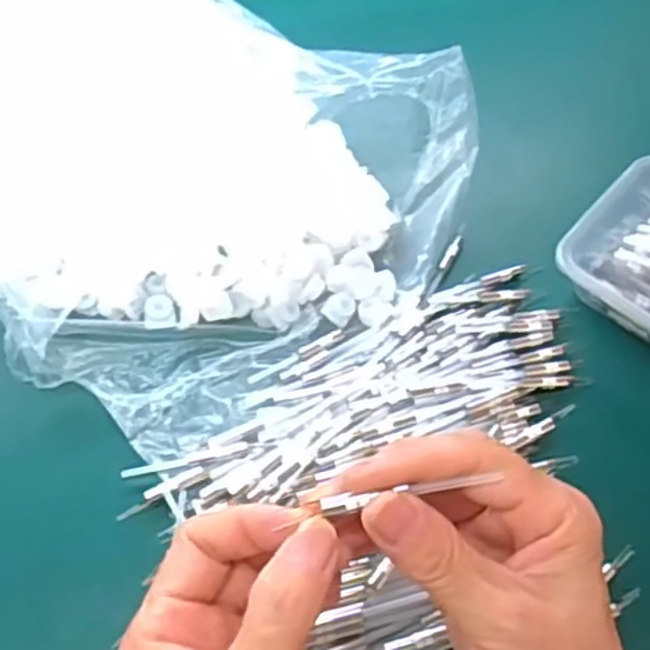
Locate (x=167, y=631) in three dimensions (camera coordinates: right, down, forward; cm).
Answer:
(-4.8, 9.4, 25.6)

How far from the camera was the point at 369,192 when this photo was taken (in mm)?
496

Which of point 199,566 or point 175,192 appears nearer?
point 199,566

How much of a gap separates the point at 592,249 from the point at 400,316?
12.7 centimetres

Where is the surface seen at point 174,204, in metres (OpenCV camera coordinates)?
(-0.088, -0.070, 0.496)

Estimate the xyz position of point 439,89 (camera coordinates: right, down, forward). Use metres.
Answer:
(0.069, -0.140, 0.487)

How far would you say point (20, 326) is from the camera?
41.4 cm

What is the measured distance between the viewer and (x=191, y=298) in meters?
0.46

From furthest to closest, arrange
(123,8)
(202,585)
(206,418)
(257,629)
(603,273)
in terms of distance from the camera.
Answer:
(123,8), (603,273), (206,418), (202,585), (257,629)

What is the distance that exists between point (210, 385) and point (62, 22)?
25.9 cm

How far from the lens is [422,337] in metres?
0.44

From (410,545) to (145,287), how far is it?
0.26 meters

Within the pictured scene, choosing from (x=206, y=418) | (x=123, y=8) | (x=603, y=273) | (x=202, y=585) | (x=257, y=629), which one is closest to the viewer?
(x=257, y=629)

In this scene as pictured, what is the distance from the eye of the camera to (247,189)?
0.50 m

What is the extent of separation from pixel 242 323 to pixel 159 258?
61mm

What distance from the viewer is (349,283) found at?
0.46 meters

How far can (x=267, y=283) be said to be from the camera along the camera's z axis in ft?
1.49

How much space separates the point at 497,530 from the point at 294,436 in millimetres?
150

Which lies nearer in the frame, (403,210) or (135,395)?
(135,395)

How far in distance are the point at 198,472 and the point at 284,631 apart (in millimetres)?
174

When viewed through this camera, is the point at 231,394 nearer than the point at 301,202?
Yes

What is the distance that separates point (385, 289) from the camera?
1.523ft

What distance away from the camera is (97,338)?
17.61 inches
